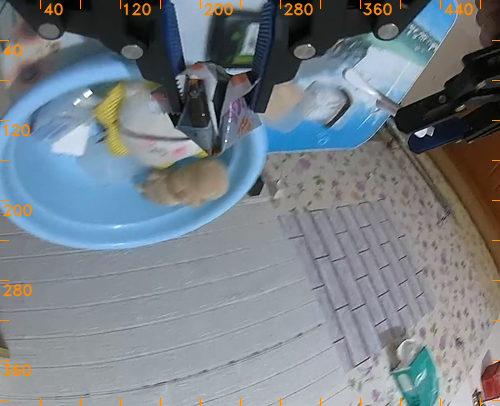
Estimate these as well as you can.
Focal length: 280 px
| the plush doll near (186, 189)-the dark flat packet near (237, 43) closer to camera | the dark flat packet |
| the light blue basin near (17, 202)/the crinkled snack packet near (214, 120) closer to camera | the crinkled snack packet |
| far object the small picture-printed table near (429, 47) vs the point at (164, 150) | the small picture-printed table near (429, 47) |
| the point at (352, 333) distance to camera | 81.2 centimetres |
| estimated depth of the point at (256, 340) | 70.5 centimetres |
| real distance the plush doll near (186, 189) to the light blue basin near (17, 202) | 17.2 centimetres |
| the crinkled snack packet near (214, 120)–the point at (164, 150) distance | 12.0 centimetres |
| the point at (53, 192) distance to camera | 24.6 centimetres |
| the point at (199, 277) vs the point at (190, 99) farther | the point at (199, 277) |
